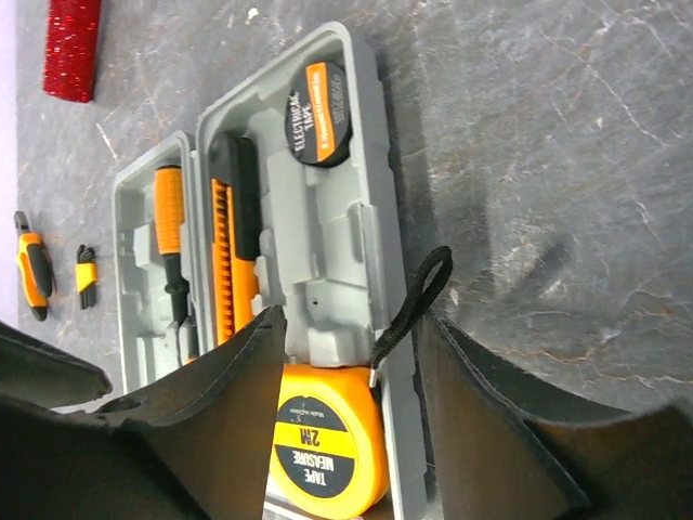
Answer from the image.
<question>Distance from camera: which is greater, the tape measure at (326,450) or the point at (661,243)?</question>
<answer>The tape measure at (326,450), by depth.</answer>
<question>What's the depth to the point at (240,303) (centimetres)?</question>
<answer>23 centimetres, roughly.</answer>
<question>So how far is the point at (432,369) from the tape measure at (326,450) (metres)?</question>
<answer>Around 0.08 metres.</answer>
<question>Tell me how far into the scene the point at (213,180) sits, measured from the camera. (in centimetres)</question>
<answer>It's about 25 centimetres away.</answer>
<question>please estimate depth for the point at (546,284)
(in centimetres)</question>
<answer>Around 15 centimetres.</answer>
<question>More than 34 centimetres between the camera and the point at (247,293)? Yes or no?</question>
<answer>no</answer>
